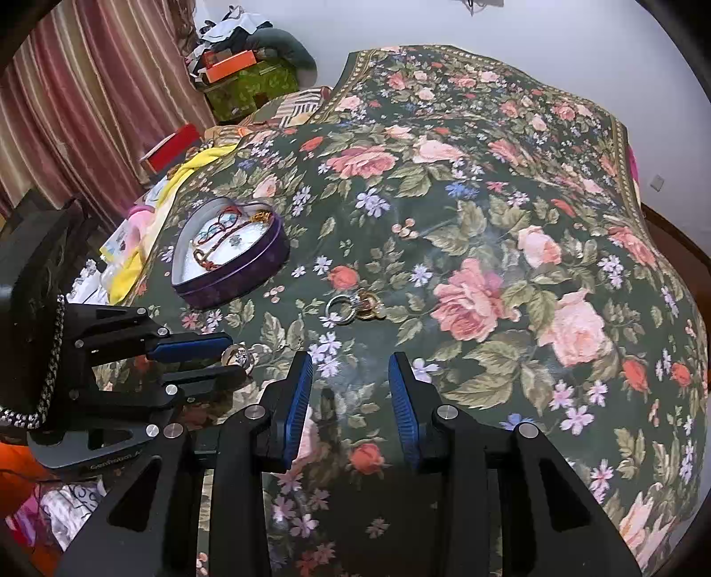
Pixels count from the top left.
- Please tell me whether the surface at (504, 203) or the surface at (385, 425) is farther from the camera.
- The surface at (504, 203), I'd say.
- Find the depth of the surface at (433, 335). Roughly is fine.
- Depth: 16 centimeters.
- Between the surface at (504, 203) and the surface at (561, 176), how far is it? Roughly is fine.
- It comes to 33 centimeters.
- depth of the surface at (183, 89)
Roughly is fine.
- About 114 centimeters from the camera.
